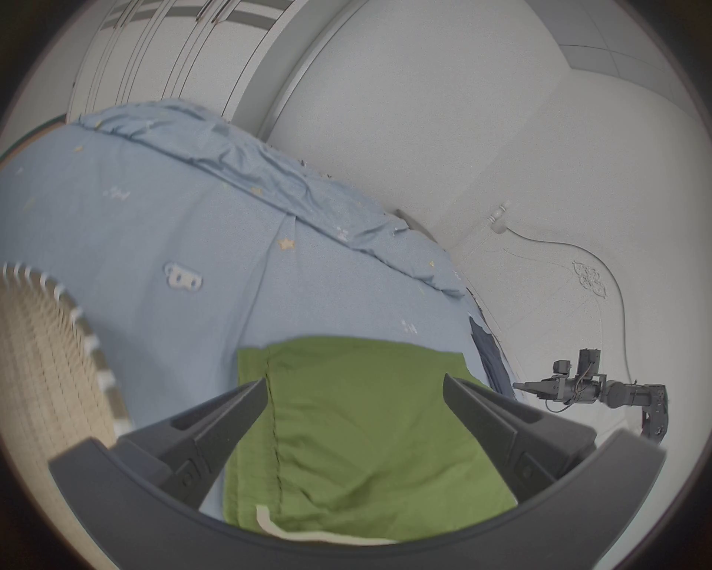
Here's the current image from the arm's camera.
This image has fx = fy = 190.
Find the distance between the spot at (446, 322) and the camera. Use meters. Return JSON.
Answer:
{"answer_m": 0.55}
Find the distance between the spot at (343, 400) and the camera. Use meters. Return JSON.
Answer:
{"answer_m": 0.18}
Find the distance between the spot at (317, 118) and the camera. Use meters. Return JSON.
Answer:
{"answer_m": 1.02}
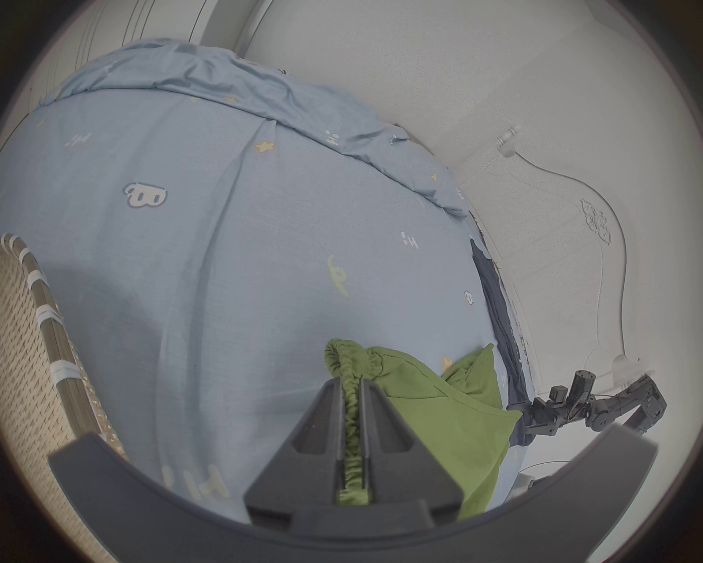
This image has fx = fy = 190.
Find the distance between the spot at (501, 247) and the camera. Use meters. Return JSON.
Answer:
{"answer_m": 0.81}
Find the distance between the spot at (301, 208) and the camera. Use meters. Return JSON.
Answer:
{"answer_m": 0.23}
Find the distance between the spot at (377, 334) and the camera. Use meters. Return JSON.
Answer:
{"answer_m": 0.21}
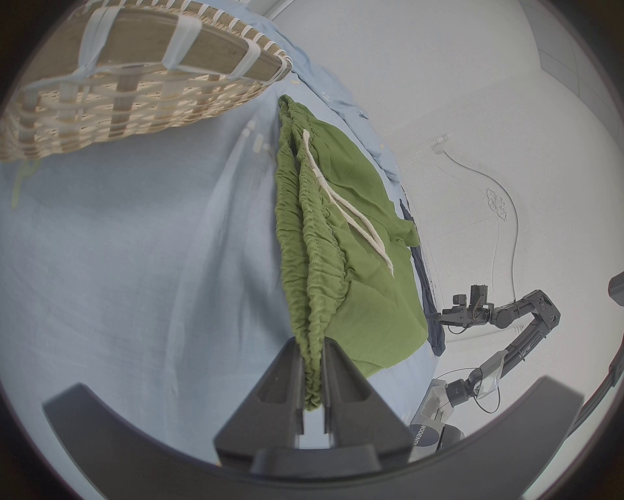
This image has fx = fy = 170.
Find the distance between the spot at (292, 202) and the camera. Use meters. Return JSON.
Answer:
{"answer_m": 0.12}
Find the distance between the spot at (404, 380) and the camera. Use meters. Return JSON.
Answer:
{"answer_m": 0.23}
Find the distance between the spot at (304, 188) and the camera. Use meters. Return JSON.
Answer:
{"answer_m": 0.12}
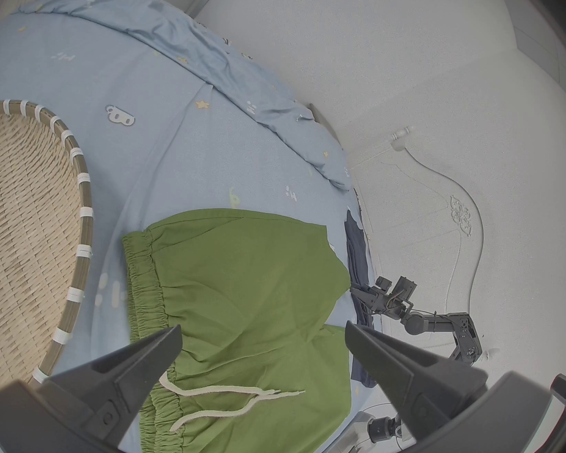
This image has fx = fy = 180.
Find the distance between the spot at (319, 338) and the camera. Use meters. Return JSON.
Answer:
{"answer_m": 0.34}
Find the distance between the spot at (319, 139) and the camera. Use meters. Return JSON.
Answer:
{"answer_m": 0.70}
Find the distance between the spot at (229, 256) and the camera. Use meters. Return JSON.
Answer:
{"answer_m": 0.22}
